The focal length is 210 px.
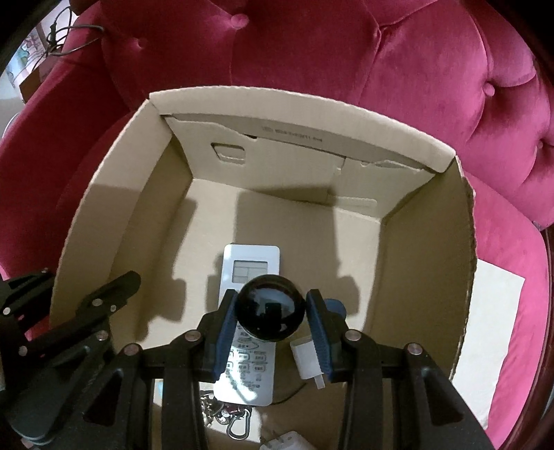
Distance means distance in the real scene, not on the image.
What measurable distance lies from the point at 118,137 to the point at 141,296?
0.138 meters

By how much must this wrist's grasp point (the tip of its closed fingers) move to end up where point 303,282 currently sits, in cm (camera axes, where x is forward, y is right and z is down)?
(4.9, 2.5, 0.1)

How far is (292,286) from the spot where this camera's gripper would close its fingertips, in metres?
0.024

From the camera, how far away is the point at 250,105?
4.32 inches

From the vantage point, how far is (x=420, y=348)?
0.061 meters

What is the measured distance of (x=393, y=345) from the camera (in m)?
0.116

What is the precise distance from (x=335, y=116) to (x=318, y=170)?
0.179 feet

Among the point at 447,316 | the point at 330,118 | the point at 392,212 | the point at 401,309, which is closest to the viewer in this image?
the point at 447,316

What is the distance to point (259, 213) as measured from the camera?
20.1 centimetres

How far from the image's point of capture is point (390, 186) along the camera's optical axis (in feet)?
0.462

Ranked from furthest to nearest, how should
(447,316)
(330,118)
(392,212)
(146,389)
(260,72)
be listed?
(260,72), (392,212), (330,118), (447,316), (146,389)

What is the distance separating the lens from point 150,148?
0.128 meters

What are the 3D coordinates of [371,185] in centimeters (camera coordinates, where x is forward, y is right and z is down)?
(14.9, 7.5, -4.1)

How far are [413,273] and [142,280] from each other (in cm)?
21.7

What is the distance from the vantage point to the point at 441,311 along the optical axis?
0.082m

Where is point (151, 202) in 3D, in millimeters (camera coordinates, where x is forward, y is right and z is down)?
(151, -99, -29)

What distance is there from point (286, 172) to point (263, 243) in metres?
0.065

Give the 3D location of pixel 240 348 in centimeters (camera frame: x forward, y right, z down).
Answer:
(14.3, -2.5, 8.2)

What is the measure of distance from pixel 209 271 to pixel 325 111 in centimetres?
15.6

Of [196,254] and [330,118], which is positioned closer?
[330,118]

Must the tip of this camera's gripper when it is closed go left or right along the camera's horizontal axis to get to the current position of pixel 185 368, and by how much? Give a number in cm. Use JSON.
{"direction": "left", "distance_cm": 3.0}

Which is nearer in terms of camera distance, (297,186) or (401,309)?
(401,309)

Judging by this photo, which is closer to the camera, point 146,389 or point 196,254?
point 146,389

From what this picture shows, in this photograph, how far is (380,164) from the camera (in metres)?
0.123

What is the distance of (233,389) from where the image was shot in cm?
13.1

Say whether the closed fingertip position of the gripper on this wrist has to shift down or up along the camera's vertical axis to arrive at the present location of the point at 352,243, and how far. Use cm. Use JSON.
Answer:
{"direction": "up", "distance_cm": 3.2}

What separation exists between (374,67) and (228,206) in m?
0.239
